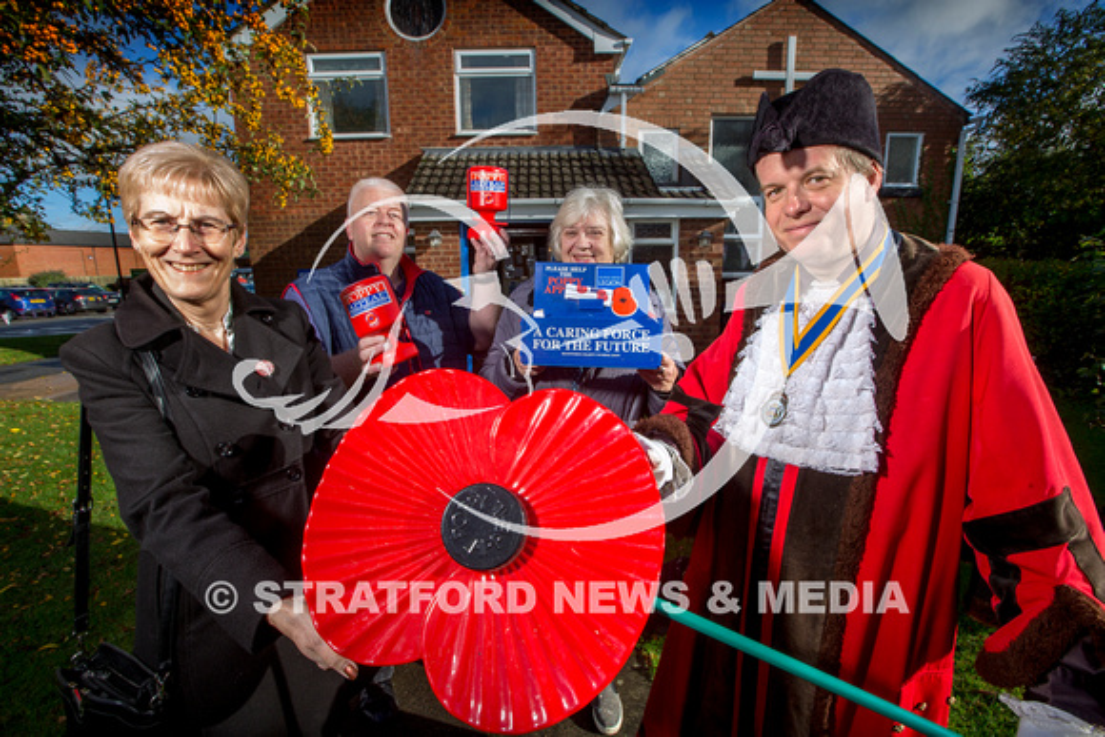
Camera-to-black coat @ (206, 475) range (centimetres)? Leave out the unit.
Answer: 84.5
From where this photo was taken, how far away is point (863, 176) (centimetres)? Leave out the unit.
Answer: 81.2
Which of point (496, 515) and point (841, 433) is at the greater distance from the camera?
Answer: point (841, 433)
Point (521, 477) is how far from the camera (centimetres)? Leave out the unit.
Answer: 61.2
